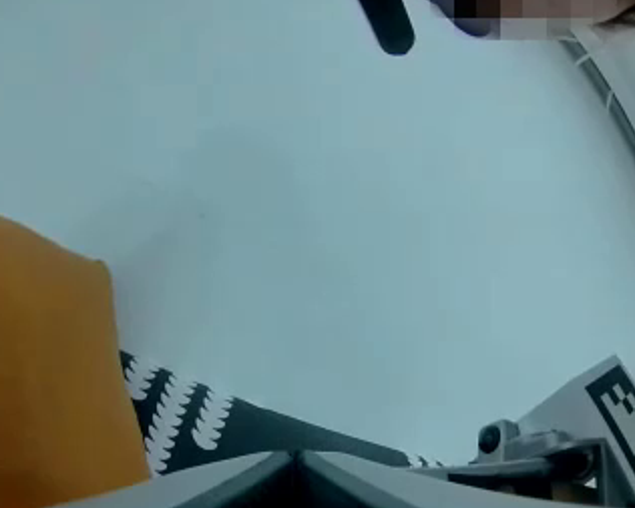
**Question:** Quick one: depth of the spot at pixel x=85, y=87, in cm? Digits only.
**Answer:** 52.2

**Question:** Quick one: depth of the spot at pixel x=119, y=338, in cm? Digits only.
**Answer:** 45.9

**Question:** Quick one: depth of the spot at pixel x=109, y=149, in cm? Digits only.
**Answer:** 52.3

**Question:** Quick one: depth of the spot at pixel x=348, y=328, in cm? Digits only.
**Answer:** 62.9

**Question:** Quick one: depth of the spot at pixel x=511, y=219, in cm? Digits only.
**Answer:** 95.2

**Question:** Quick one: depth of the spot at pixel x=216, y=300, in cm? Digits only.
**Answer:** 54.0

